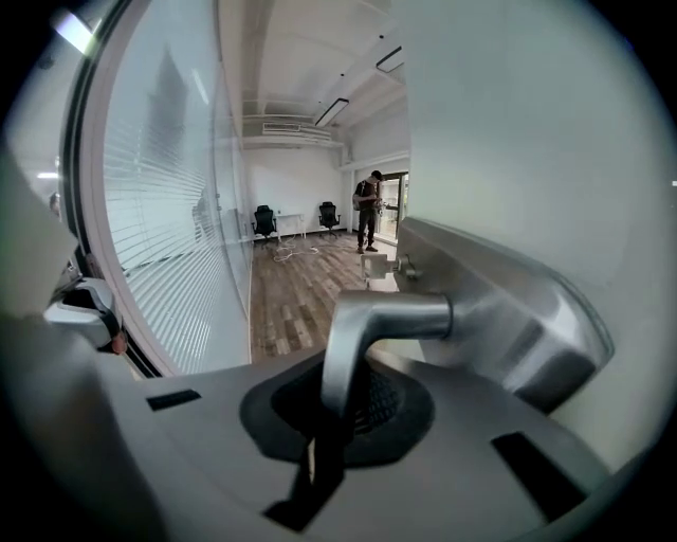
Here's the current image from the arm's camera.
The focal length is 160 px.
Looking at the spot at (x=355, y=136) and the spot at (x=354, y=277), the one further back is the spot at (x=355, y=136).
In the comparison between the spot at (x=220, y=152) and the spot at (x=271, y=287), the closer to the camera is the spot at (x=220, y=152).
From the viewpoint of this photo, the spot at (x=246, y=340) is 1.15m away.
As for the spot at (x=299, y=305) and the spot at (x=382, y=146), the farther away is the spot at (x=382, y=146).
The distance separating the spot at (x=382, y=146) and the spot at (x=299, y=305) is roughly 3.89m.
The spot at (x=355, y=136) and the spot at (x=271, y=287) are 4.66m apart.
